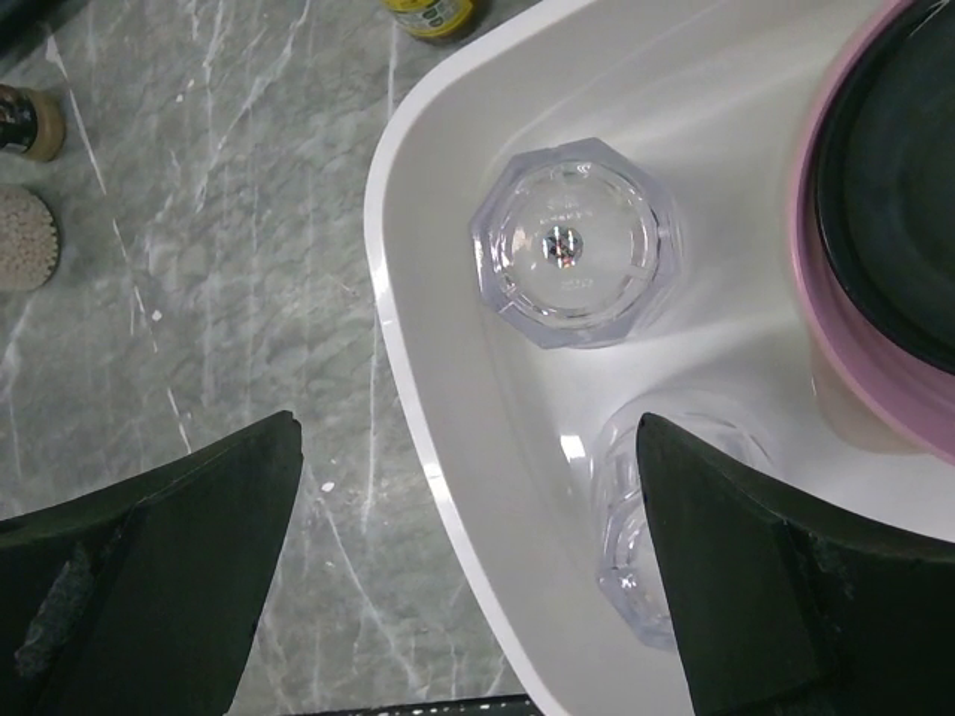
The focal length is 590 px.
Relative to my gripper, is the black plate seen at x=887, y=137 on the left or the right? right
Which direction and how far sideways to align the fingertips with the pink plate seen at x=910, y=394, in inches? 6 in right
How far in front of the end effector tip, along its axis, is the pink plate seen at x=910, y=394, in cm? 4 cm
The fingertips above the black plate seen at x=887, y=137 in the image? no
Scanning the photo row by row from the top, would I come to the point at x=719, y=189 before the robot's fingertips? yes
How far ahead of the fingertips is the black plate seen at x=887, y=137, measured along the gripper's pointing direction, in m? 0.11 m
